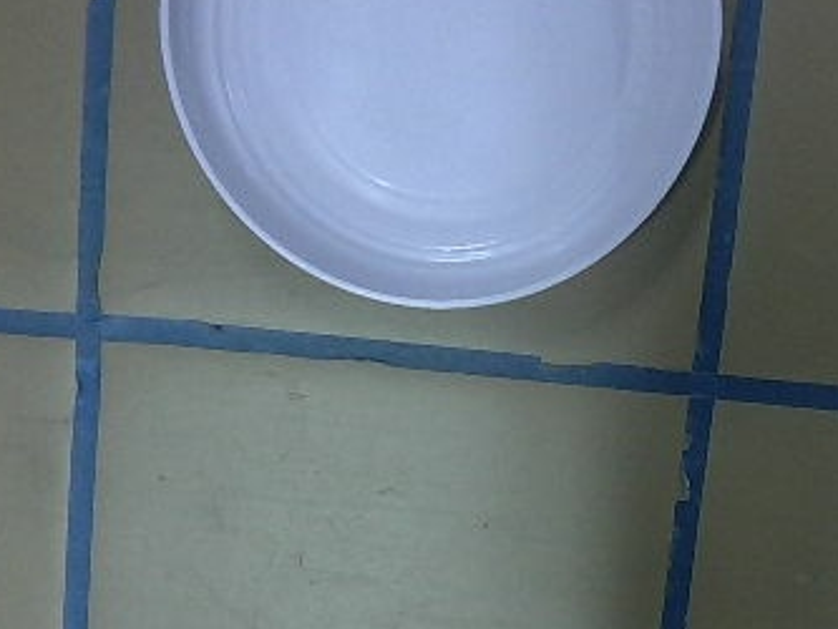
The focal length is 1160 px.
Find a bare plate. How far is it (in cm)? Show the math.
Position in the image: (446, 46)
Endpoints: (164, 57), (720, 57)
Apparent size = 720 − 164 = 556 px
Actual size ≈ 20.4 cm
Depth = focal length × actual size / apparent size = 1160 × 20.4 / 556 = 42.6 cm
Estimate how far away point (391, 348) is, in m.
0.460
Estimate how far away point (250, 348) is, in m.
0.461
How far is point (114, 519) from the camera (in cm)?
47.1
